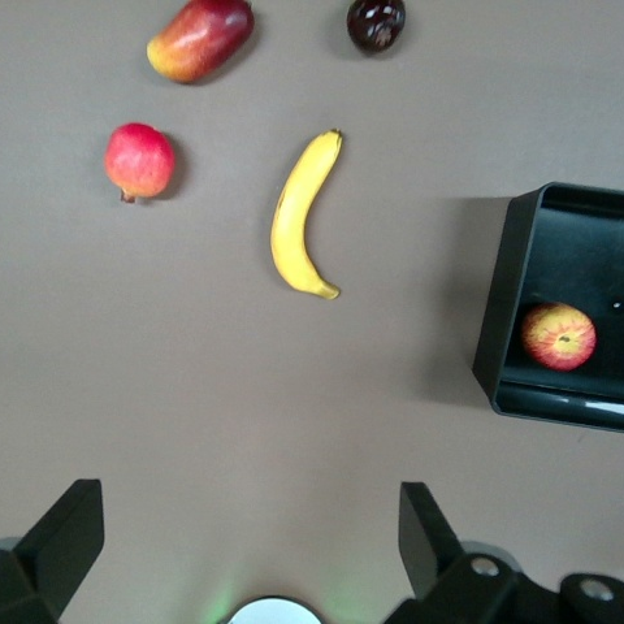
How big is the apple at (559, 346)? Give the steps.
Physical span ~ 7.5 cm
Endpoints: (559, 303), (559, 371)
Span in pixels = 371 - 303 = 68 px
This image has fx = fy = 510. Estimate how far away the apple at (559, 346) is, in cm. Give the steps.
Distance from the camera = focal length * physical span / span in pixels = 510 * 7.5 / 68 = 56.2 cm
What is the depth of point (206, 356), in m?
0.65
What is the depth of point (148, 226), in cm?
61.9
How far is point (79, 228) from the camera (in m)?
0.62
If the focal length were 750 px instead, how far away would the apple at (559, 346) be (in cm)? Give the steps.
Distance from the camera = focal length * physical span / span in pixels = 750 * 7.5 / 68 = 82.7 cm
